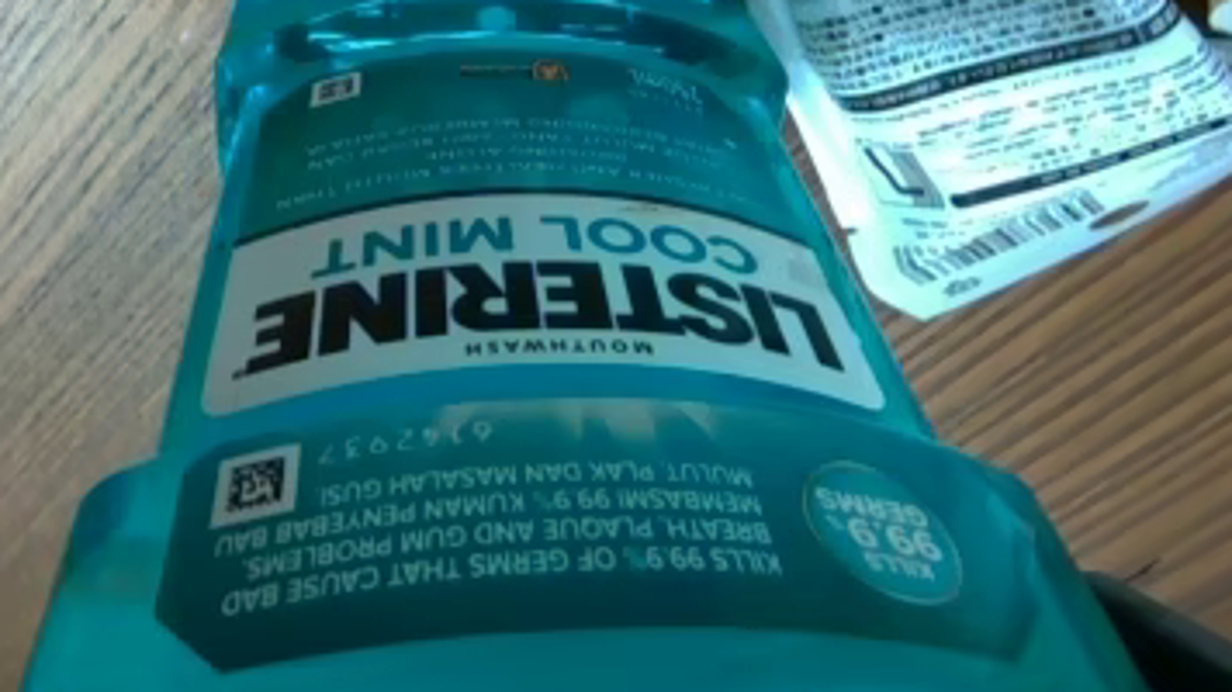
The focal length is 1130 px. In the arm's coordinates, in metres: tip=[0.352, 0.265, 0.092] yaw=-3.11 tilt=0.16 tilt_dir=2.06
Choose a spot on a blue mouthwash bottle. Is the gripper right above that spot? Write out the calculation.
Blue mouthwash bottle: pixel (551, 562)
Spot straight below the gripper: (464, 85)
Gap right in the image ≈ 0.002 m
Gap up in the image ≈ 0.027 m, ignoring height (the point only appears below the landing spot because of the viewpoint)
Image right, in the arm's axes = (cos(yaw), sin(yaw)) = (cos(-3.11), sin(-3.11)) = (-1.000, -0.032)
Image up, in the arm's axes = (-sin(yaw), cos(yaw)) = (0.032, -1.000)
Move = gap right × image right + gap up × image up = 0.002 × (-1.000, -0.032) + 0.027 × (0.032, -1.000) = (-0.001, -0.027) m
Target = tip + move = (0.352, 0.265) + (-0.001, -0.027) = (0.351, 0.238) m
Distance to move = √((-0.001)² + (-0.027)²) = 0.027 m
Lined up (within 0.02 m)? 0.027 ≥ 0.02, so no
